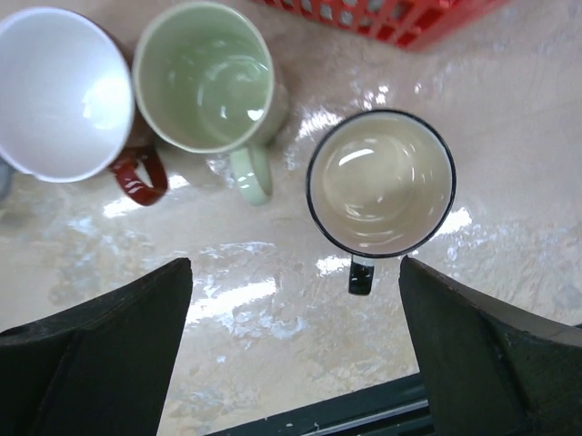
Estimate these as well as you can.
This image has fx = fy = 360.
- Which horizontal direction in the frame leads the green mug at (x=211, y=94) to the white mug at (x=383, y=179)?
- right
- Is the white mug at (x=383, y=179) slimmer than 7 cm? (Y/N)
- N
